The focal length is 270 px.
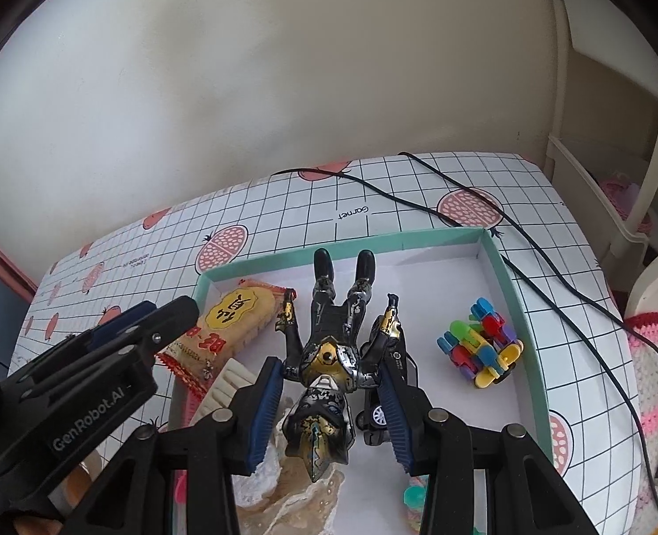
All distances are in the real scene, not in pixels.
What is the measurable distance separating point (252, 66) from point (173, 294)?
0.959ft

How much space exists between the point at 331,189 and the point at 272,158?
0.150m

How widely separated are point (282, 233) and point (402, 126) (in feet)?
0.716

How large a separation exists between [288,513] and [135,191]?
1.830ft

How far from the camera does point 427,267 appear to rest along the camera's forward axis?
0.615 feet

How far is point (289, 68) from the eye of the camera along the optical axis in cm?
26.9

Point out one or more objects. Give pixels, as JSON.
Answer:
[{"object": "shallow teal-rimmed box", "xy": [513, 285]}, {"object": "black cable", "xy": [564, 281]}, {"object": "small black toy car", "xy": [376, 415]}]

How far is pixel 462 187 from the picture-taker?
0.231m

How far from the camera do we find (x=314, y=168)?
1.021 ft

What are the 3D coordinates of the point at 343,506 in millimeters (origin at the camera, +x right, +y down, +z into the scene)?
(9, 129, 105)

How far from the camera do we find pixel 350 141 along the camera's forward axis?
344mm

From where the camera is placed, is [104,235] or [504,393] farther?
[104,235]

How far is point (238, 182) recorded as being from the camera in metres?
0.406

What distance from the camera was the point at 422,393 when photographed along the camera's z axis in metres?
0.083

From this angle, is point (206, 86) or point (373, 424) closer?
point (373, 424)

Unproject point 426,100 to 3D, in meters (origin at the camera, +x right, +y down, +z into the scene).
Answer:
(0.123, -0.214, 0.280)

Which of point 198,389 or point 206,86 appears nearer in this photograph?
point 198,389

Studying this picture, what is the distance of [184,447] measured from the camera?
5.9 cm
